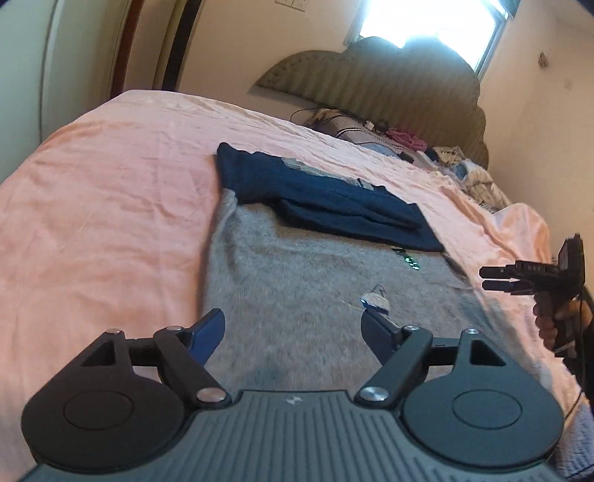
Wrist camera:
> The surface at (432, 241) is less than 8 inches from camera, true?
No
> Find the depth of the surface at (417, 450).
1.6 inches or so.
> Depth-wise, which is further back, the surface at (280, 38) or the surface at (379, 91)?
Looks like the surface at (379, 91).
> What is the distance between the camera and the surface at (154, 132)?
It's about 15.4 inches away.
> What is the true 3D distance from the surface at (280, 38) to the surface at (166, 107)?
About 40.3 inches, straight-line.
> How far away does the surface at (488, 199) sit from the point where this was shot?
The surface at (488, 199) sits about 52.5 inches away.
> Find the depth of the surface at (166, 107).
It's 20.0 inches away.
